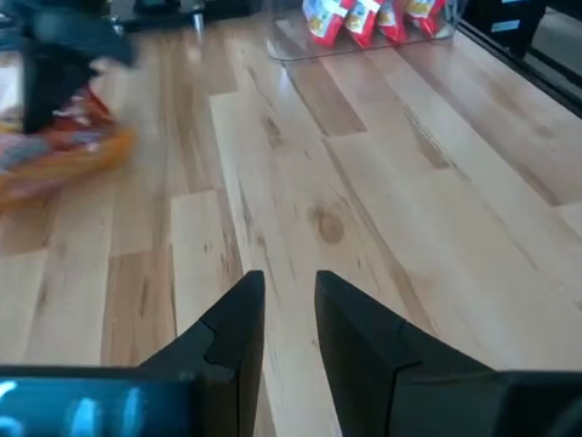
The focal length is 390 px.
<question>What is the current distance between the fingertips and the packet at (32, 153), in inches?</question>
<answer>11.4</answer>
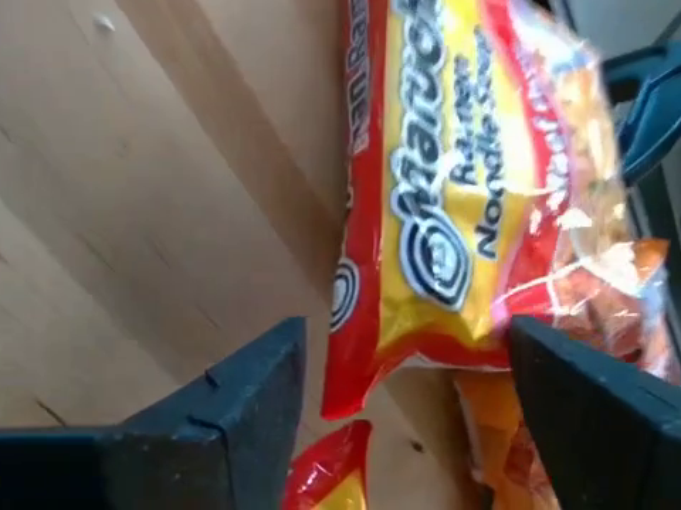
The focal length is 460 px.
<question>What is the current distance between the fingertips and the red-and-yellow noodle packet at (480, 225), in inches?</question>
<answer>1.2</answer>
